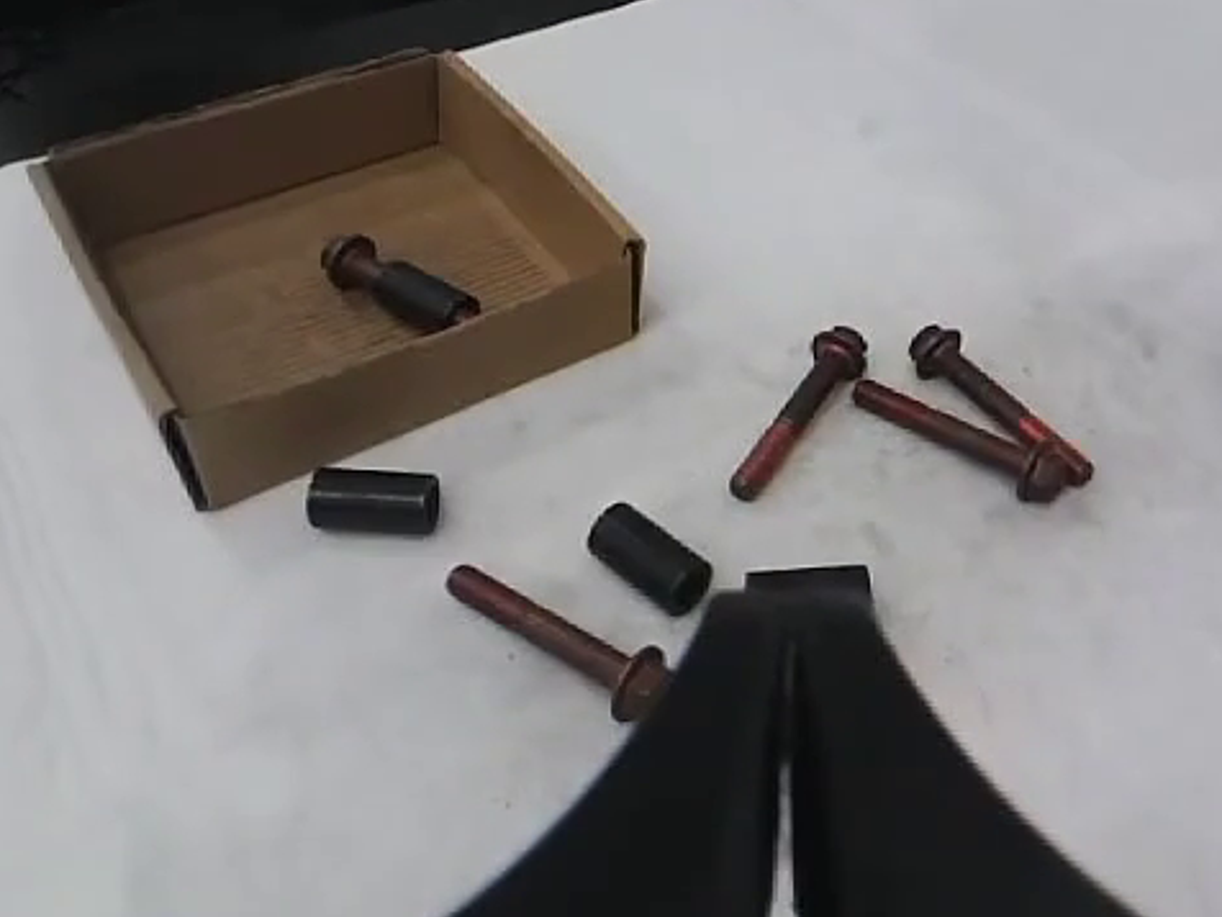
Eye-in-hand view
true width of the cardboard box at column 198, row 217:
15 cm.
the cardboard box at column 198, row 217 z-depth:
48 cm.
